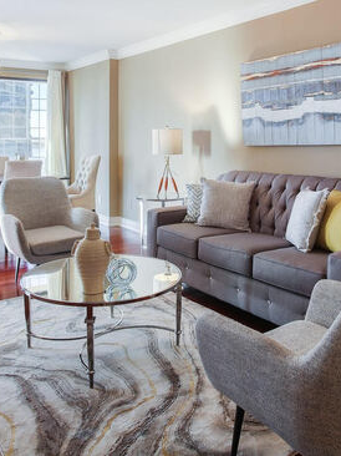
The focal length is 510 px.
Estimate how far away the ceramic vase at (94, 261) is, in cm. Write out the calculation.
Endpoints: (97, 227), (84, 295)
Physical size ≈ 33.8 cm
Size in pixels = √((97 - 84)² + (295 - 227)²) = 69 px
Depth = focal length · physical size / size in pixels = 510 · 33.8 / 69 = 249.8 cm
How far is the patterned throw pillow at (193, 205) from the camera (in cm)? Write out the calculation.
Endpoints: (194, 182), (192, 223)
Physical size ≈ 33.7 cm
Size in pixels = √((194 - 192)² + (223 - 182)²) = 41 px
Depth = focal length · physical size / size in pixels = 510 · 33.7 / 41 = 419.2 cm
